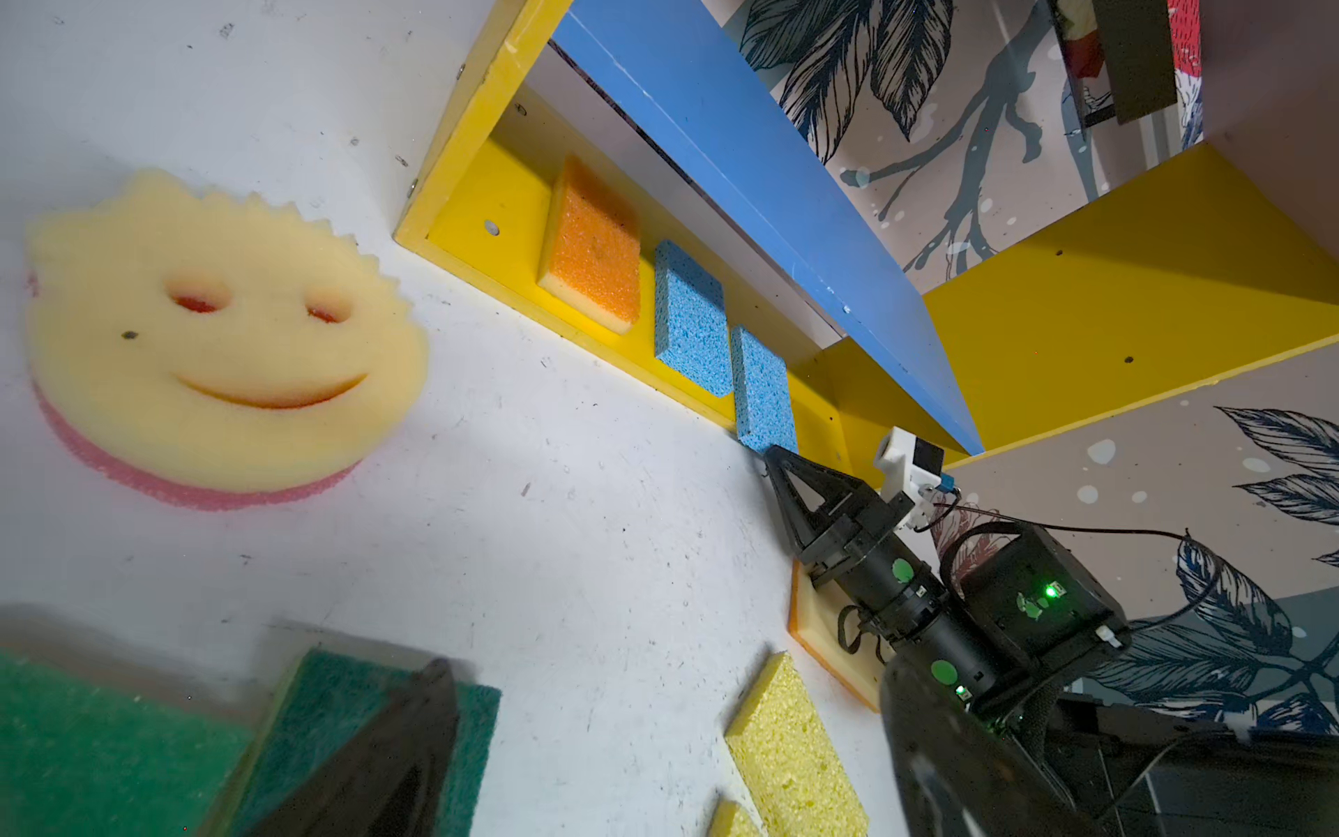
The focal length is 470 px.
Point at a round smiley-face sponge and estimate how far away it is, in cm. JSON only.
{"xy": [230, 347], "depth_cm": 15.1}
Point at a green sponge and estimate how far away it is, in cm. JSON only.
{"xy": [337, 690], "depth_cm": 15.1}
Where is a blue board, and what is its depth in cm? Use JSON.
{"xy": [657, 54], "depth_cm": 22.4}
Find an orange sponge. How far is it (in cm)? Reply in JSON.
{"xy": [593, 245], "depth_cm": 32.0}
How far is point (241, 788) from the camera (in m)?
0.131
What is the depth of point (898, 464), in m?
0.395
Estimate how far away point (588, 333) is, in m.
0.313
